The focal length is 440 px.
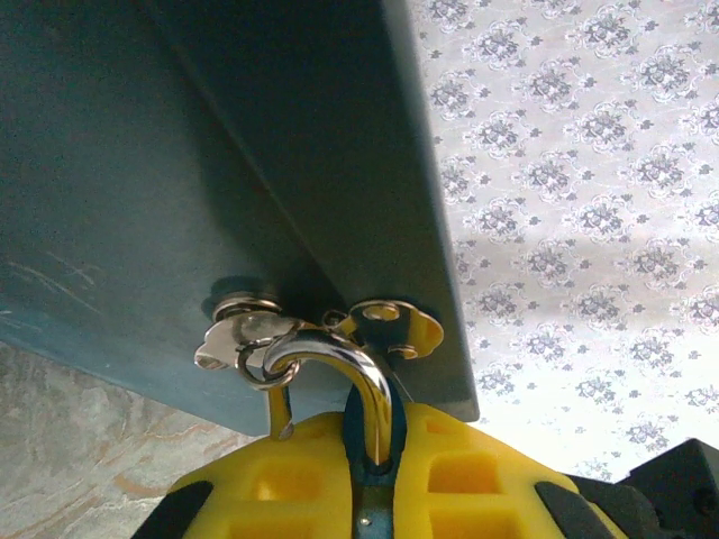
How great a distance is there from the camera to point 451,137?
1.846 feet

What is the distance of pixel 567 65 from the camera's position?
0.517m

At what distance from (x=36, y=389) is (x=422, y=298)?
3.86 inches

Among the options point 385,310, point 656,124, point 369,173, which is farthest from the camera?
point 656,124

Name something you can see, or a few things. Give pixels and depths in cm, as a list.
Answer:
- chrome shackle [337, 357]: 6.9 cm
- metal hasp [388, 321]: 8.3 cm

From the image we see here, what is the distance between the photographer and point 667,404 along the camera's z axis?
530 millimetres

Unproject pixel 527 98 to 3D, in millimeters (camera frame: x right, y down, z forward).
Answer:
(207, -209, 533)

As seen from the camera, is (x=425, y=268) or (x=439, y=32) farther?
(x=439, y=32)

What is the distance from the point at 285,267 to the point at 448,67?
56.0cm

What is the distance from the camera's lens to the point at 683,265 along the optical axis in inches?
19.99

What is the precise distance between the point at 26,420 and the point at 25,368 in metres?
0.013

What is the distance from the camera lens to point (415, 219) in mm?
61

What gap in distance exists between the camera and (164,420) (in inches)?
5.83

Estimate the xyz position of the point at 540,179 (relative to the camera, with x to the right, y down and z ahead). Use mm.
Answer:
(226, -111, 539)

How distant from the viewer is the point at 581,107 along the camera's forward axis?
51.8 centimetres

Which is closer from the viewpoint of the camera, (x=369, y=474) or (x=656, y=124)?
(x=369, y=474)

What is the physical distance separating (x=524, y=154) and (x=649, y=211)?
158 millimetres

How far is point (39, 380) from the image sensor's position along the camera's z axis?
4.25 inches
